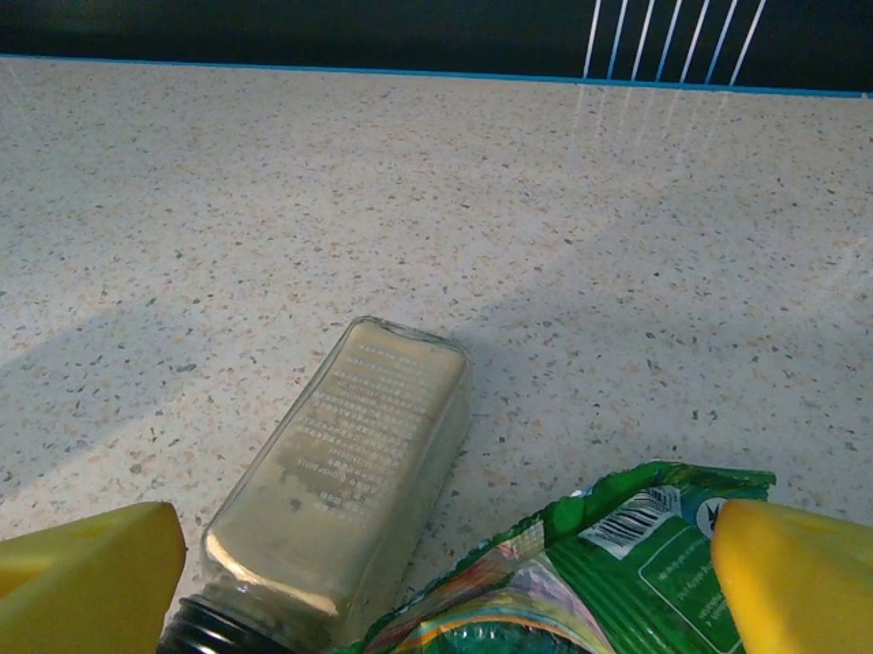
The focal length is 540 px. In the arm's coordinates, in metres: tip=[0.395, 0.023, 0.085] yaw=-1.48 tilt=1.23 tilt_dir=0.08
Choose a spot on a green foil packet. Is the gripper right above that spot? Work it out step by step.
Green foil packet: at (628, 574)
Where the gripper would land: (444, 597)
Offset right in the image ≈ 0.038 m
Offset up in the image ≈ 0.001 m
Image right, in the arm's axes = (cos(yaw), sin(yaw)) = (cos(-1.48), sin(-1.48)) = (0.091, -0.996)
Image up, in the arm's axes = (-sin(yaw), cos(yaw)) = (0.996, 0.091)
Move = offset right × image right + offset up × image up = 0.038 × (0.091, -0.996) + 0.001 × (0.996, 0.091) = (0.004, -0.038) m
Target = tip + move = (0.395, 0.023) + (0.004, -0.038) = (0.399, -0.015) m
Distance to move = √(0.004² + (-0.038)²) = 0.038 m
Lined up (within 0.02 m)? 0.038 ≥ 0.02, so no
